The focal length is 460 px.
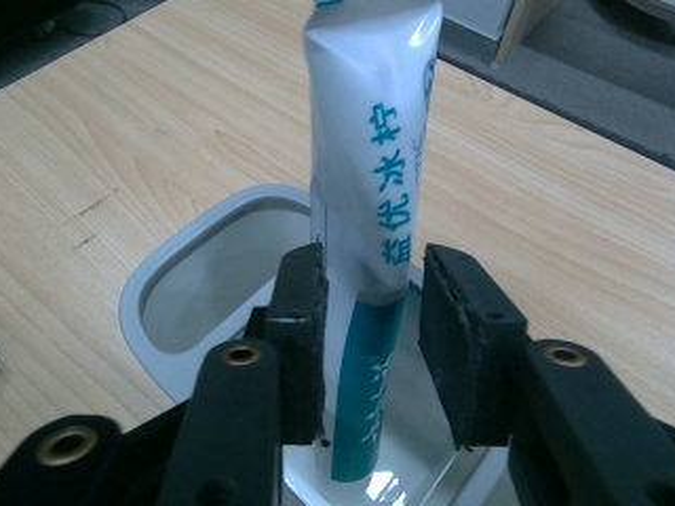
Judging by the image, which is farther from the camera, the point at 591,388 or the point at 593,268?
the point at 593,268

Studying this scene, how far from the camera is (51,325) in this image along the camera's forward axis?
0.247 meters

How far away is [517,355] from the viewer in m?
0.074

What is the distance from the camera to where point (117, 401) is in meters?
0.229

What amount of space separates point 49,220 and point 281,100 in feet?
0.594

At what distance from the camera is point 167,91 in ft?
1.150

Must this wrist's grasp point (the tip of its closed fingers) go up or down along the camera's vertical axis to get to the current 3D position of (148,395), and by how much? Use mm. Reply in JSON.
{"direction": "down", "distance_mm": 64}

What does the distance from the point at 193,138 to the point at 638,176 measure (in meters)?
0.317

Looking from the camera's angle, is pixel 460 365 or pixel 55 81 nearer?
pixel 460 365

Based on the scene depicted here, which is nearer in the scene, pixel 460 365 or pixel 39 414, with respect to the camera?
pixel 460 365

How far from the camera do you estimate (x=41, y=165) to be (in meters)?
0.306

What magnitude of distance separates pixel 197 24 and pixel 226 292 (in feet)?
1.053

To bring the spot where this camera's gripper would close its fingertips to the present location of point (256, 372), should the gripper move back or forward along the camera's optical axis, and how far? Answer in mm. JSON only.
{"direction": "back", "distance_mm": 47}

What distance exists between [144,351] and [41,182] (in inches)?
9.18

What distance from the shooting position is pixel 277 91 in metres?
0.356

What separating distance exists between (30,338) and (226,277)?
0.482 ft

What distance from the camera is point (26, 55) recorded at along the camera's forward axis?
1.301m

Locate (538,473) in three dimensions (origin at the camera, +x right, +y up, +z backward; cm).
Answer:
(2.9, -3.2, -6.5)

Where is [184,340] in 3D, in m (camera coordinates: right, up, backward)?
(-0.052, -0.030, -0.156)

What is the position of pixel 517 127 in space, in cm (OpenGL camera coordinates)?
(13.6, 9.5, -34.7)

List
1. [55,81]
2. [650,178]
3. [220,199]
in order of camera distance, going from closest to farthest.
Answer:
[220,199], [650,178], [55,81]

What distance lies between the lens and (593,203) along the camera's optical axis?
0.310 m

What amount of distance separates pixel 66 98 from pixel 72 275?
16.1 centimetres

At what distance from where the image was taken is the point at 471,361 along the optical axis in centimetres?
7.6

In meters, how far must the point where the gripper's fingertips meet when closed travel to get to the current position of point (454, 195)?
0.214

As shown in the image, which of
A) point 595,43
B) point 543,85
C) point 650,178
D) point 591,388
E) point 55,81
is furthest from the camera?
point 595,43

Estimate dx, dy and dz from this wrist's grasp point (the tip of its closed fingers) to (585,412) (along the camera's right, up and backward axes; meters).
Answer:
(0.023, -0.012, 0.054)
